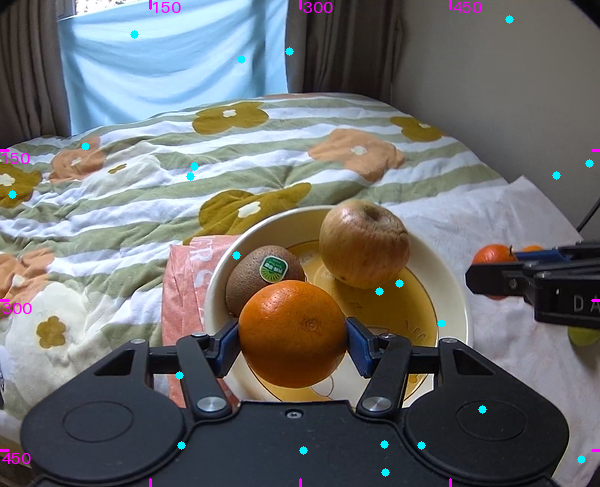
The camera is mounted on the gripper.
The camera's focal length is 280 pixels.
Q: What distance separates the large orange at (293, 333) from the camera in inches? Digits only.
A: 4.6
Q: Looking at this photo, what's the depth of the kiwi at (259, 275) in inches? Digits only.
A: 7.5
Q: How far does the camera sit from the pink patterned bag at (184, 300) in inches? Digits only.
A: 8.4
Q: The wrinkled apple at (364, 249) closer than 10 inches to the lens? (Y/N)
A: Y.
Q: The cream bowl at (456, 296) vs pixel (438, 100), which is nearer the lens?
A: cream bowl at (456, 296)
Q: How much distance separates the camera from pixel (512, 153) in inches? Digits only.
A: 30.0
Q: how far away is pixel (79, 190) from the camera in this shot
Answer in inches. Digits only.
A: 25.0
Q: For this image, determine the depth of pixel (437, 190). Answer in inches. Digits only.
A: 26.3
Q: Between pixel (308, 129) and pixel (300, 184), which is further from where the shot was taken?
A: pixel (308, 129)
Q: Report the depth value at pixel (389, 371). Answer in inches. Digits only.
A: 3.1
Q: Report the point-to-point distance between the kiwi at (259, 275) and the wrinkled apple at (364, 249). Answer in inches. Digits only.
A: 2.9
